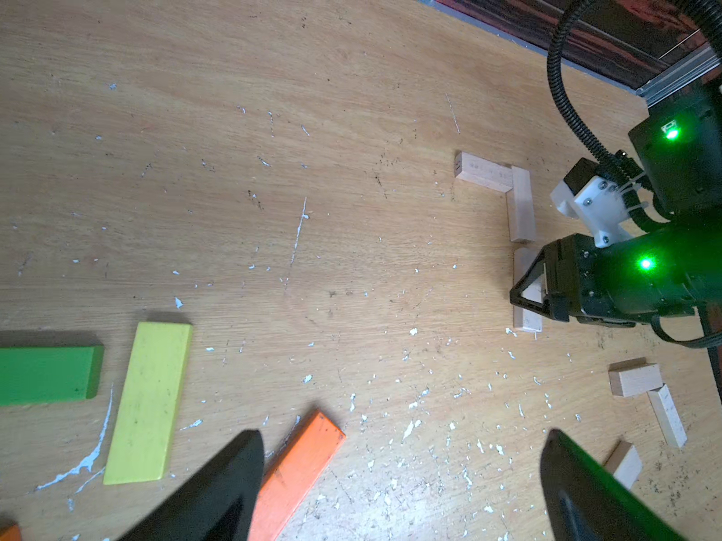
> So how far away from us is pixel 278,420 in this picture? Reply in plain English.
In camera coordinates, pixel 278,420 has a depth of 9.4 inches.
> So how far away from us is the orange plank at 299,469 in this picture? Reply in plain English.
In camera coordinates, the orange plank at 299,469 has a depth of 8.8 inches.
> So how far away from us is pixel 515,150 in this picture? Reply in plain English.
In camera coordinates, pixel 515,150 has a depth of 15.4 inches.
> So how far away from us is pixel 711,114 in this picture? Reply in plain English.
In camera coordinates, pixel 711,114 has a depth of 5.5 inches.
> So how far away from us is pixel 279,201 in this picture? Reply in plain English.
In camera coordinates, pixel 279,201 has a depth of 10.8 inches.
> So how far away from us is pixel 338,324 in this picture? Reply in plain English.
In camera coordinates, pixel 338,324 has a depth of 10.5 inches.
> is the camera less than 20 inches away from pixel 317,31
Yep
